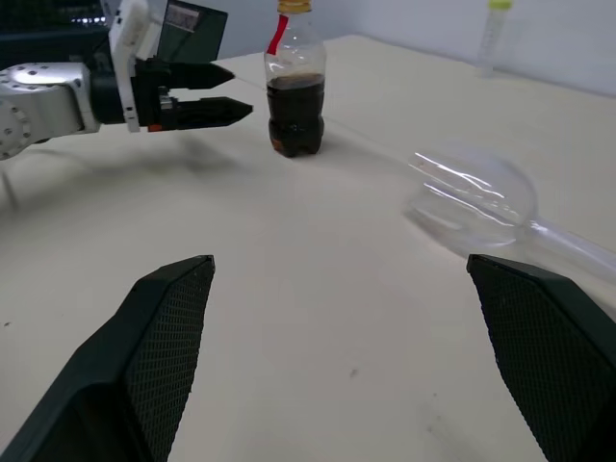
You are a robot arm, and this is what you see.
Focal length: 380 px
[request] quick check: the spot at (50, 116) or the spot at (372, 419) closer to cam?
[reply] the spot at (372, 419)
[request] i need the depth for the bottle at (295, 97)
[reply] 38.1 cm
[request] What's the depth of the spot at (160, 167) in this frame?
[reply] 41.3 cm
